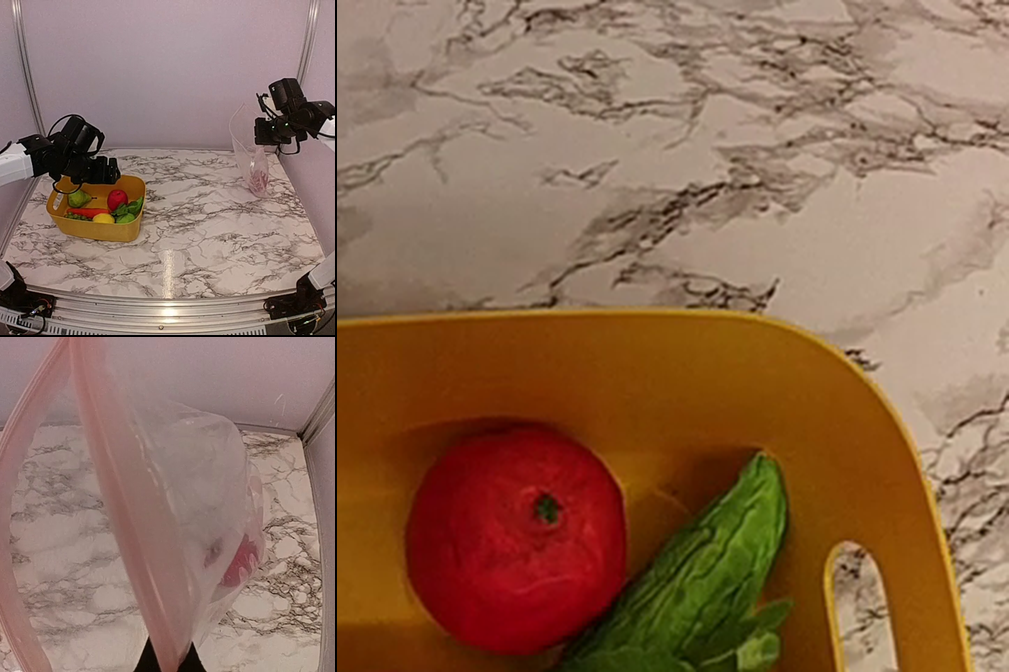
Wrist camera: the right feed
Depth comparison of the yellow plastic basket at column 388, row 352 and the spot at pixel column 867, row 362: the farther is the spot at pixel column 867, row 362.
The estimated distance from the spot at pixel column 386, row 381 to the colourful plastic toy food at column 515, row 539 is 6 centimetres.
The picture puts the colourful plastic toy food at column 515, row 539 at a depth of 23 centimetres.
